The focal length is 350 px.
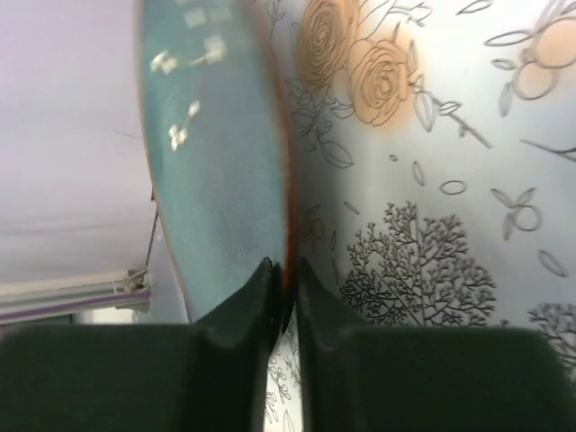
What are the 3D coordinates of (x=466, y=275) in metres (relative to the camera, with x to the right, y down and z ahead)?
(0.047, 0.015, 0.092)

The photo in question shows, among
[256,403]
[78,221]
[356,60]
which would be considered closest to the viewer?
[256,403]

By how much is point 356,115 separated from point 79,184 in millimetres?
353

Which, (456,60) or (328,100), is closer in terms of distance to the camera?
(456,60)

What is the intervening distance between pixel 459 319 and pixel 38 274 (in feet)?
1.840

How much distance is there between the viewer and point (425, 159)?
0.332 ft

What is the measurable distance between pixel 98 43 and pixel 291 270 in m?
0.248

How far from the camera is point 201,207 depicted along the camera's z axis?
0.225m

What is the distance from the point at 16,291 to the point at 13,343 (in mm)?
582

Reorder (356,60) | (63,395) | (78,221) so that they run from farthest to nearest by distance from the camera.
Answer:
(78,221) → (356,60) → (63,395)

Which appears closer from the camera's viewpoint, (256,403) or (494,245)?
(256,403)

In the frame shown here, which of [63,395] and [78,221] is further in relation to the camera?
[78,221]

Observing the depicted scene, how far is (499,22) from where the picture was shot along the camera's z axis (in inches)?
3.22

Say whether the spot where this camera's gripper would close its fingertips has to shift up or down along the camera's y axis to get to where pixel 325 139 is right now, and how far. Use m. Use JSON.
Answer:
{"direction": "up", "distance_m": 0.052}

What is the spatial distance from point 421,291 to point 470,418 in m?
0.079

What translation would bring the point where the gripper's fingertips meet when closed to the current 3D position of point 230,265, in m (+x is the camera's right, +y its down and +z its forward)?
(-0.031, 0.007, 0.053)

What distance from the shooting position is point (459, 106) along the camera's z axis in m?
0.091

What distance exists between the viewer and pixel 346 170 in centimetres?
13.2

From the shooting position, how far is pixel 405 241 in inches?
4.29

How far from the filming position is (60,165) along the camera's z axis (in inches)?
13.61

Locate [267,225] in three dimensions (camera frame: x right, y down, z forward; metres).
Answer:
(-0.009, 0.003, 0.162)

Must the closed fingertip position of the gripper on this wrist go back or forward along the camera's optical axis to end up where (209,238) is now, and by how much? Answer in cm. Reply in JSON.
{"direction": "forward", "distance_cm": 7.2}

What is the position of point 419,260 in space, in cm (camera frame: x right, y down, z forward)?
(3.9, 1.2, 10.5)

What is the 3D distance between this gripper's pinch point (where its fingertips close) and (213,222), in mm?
80

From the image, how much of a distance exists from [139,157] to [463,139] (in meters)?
0.350

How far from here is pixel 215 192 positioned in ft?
0.676

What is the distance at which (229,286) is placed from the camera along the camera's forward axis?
205mm
